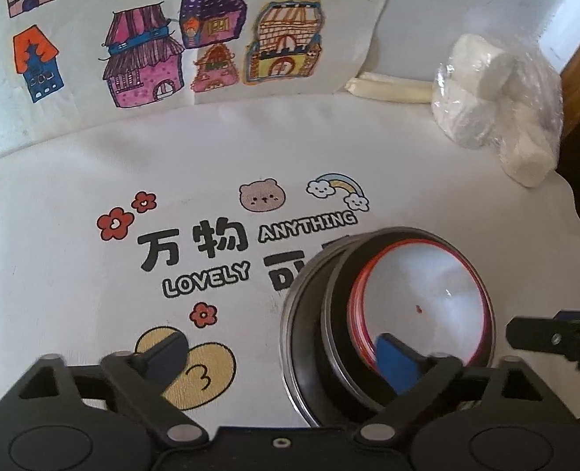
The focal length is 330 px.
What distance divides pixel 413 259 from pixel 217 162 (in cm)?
19.2

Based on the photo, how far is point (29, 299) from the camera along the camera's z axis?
7.81 inches

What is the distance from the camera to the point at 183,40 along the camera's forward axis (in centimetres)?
25.8

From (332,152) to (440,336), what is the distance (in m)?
0.209

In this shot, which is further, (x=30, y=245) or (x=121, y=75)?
(x=121, y=75)

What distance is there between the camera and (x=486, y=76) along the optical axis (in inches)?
11.32

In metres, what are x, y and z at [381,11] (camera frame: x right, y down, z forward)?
(0.103, -0.250, 0.293)

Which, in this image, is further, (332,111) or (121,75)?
(332,111)

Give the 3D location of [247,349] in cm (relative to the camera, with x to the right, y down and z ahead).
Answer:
(-2.9, 7.9, 21.9)

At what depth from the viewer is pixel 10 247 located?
0.213 meters

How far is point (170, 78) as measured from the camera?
29.0cm

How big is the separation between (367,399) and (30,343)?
0.799 feet

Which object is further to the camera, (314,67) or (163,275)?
(314,67)

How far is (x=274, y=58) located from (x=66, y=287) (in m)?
0.295

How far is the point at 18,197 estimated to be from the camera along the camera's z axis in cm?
23.6

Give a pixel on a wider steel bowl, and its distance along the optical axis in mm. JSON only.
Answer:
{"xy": [294, 339], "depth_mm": 192}

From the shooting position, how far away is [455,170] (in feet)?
1.160

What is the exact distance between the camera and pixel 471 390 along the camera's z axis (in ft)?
0.238

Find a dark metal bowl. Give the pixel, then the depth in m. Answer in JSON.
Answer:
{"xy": [333, 308], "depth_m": 0.182}

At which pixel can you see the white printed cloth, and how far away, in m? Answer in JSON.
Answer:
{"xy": [58, 264], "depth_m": 0.218}
